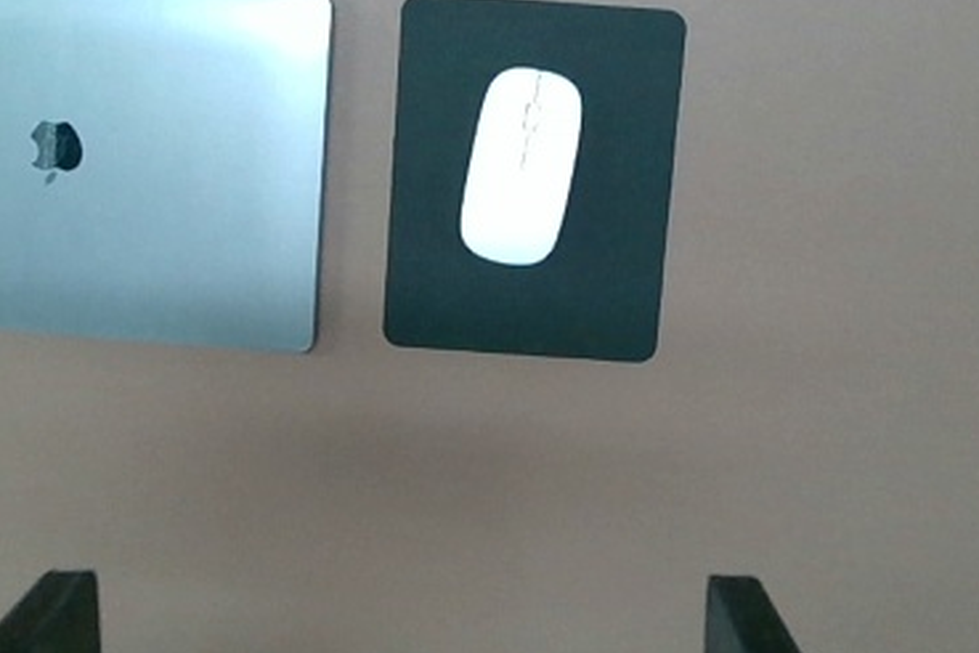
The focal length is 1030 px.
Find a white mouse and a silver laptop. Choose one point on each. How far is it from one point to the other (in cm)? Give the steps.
White mouse: pixel (529, 112), depth ≈ 59.8 cm
Silver laptop: pixel (46, 152), depth ≈ 59.3 cm
Gap across the image ≈ 28.0 cm
Depth gap = 59.8 - 59.3 = 0.5 cm
Total distance = √(gap across the image² + depth gap²) = √(28.0² + 0.5²) = 28.0 cm
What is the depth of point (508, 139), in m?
0.600
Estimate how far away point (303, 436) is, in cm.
62.6
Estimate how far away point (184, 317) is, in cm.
60.6
